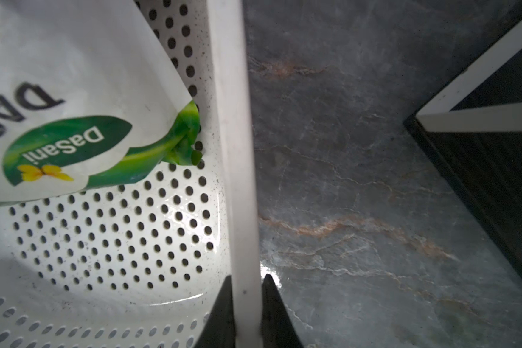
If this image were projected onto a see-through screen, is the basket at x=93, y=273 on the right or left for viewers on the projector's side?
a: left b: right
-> a
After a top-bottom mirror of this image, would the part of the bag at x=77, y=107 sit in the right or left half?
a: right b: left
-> b
